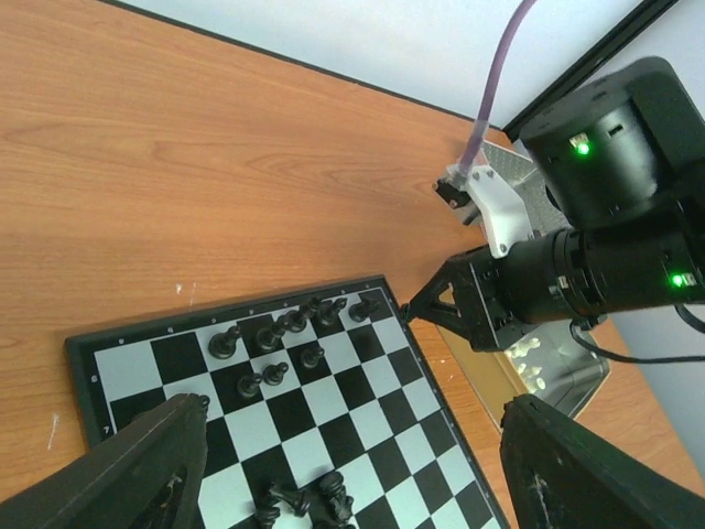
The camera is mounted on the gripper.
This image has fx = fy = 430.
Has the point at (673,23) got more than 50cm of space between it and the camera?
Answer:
yes
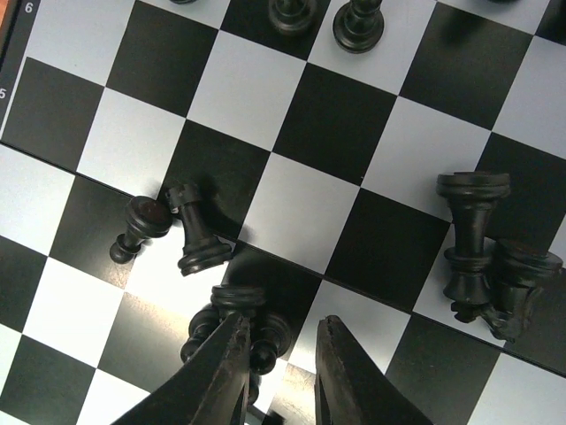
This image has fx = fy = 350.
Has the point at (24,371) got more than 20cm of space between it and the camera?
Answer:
no
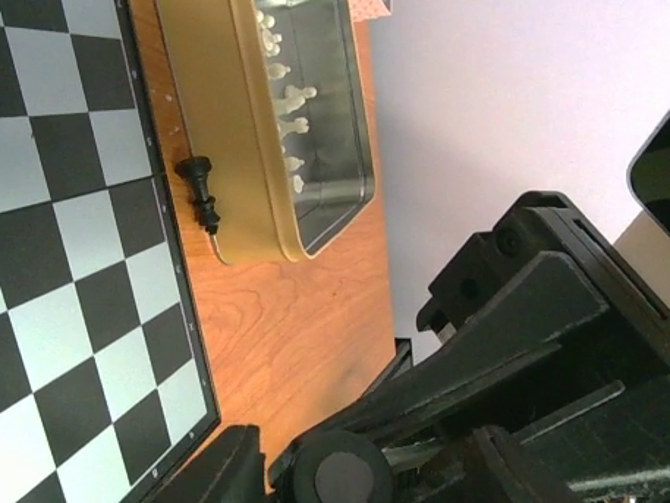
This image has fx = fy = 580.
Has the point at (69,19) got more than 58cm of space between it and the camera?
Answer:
no
